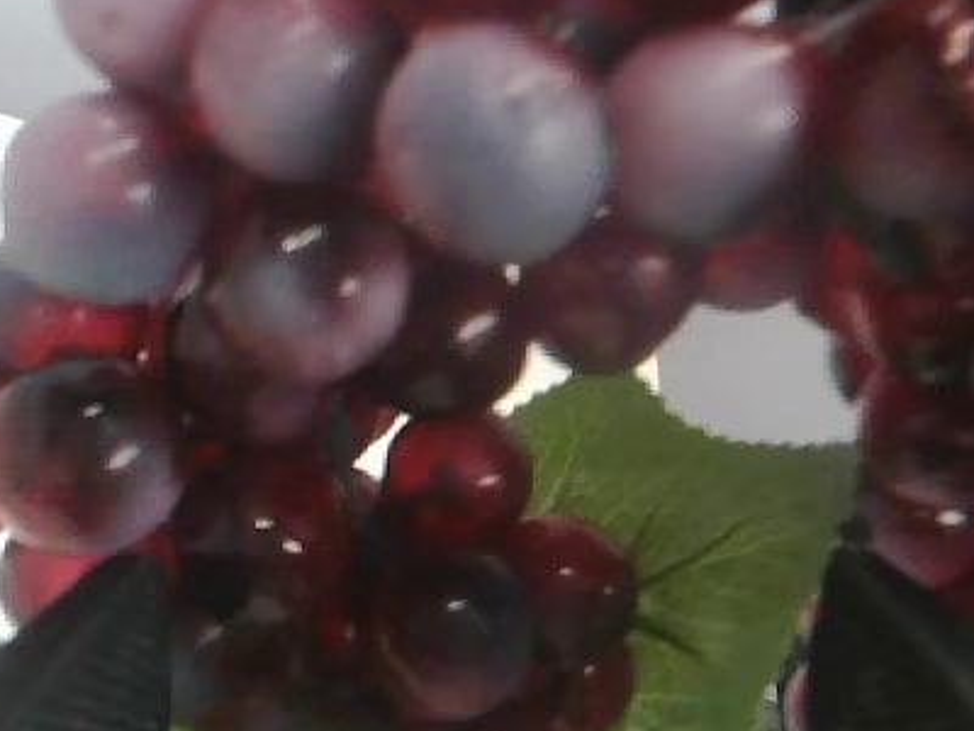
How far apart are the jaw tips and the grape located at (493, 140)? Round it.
Close to 2 in.

